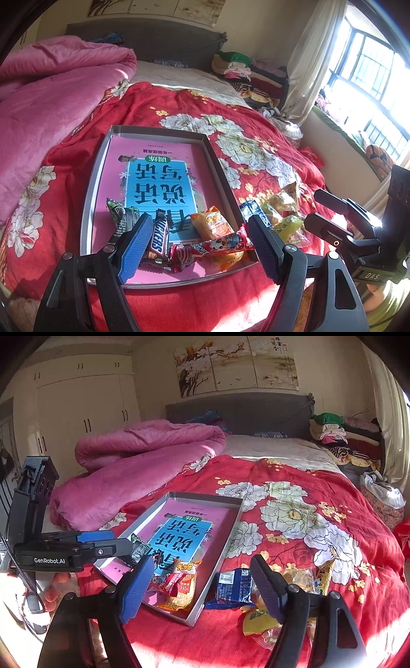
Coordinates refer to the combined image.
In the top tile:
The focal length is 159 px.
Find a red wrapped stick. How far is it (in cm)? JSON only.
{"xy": [220, 245], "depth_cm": 16.9}
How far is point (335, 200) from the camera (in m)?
0.152
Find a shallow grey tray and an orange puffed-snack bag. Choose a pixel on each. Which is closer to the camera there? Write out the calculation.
Shallow grey tray: pixel (220, 176), depth ≈ 30.0 cm
Orange puffed-snack bag: pixel (213, 222), depth ≈ 21.6 cm
Comparison: 21.6 < 30.0
Answer: orange puffed-snack bag
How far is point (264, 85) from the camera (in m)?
1.561
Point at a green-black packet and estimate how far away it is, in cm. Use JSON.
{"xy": [120, 219], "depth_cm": 16.7}
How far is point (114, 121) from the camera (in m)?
0.346
